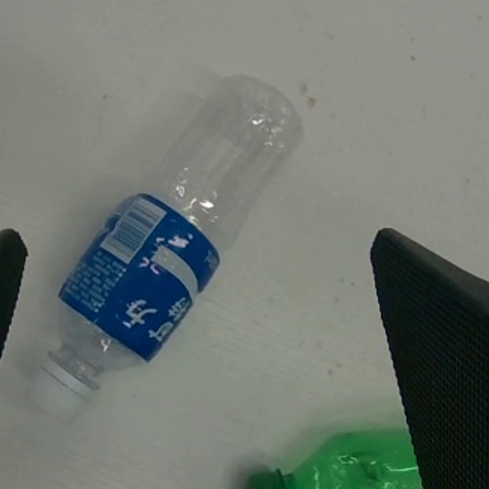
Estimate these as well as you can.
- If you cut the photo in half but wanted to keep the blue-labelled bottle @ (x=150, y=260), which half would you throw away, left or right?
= right
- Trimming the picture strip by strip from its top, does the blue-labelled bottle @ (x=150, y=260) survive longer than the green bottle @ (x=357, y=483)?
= no
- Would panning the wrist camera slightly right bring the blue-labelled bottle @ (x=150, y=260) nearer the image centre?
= no
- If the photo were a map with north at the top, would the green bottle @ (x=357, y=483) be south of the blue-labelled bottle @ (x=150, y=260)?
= yes
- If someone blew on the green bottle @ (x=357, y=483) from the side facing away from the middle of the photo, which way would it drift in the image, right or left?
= left
